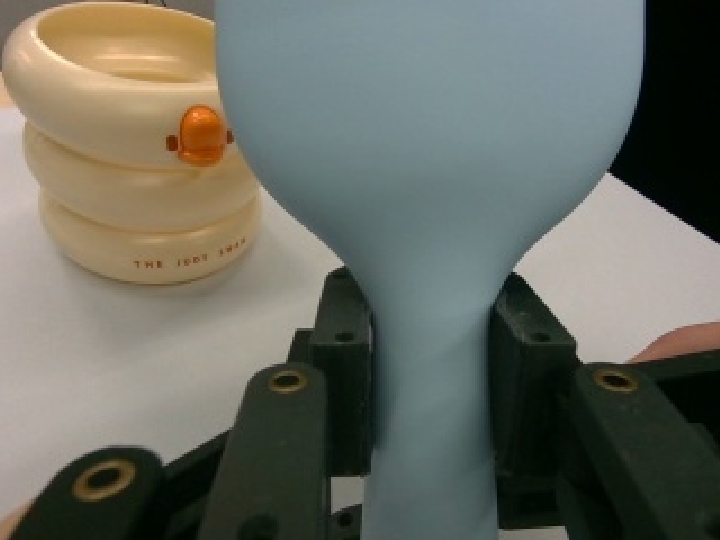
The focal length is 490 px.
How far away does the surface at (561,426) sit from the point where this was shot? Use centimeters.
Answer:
Its depth is about 7.3 centimeters.
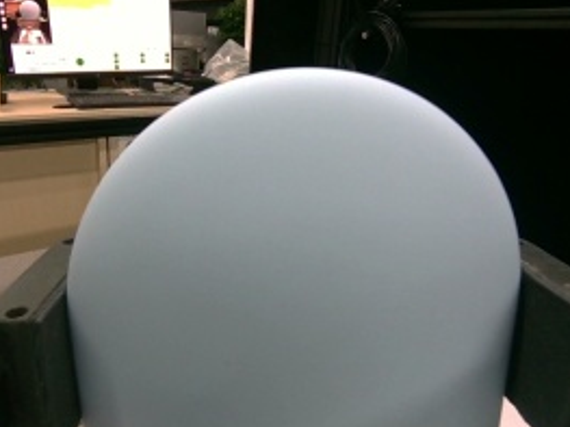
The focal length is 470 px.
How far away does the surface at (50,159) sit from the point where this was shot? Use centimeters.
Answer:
Its depth is about 137.6 centimeters.
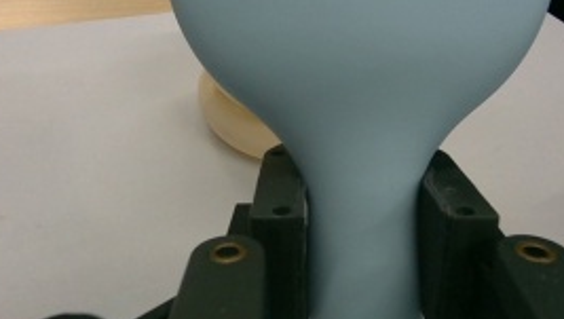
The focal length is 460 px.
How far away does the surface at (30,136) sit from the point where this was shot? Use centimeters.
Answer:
Its depth is about 26.3 centimeters.
